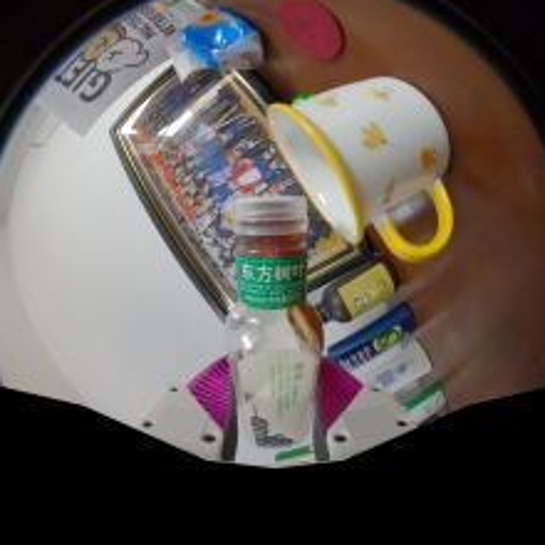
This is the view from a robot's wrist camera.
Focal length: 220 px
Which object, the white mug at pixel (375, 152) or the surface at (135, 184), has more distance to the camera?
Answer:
The surface at (135, 184).
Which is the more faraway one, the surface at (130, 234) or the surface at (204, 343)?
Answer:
The surface at (204, 343).
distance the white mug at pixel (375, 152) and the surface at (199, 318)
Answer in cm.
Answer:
53.8cm.
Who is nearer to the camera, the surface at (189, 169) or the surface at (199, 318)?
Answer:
The surface at (189, 169).
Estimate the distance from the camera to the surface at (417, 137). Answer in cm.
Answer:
7.4cm.
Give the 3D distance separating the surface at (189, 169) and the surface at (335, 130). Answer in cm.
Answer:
37.8cm.
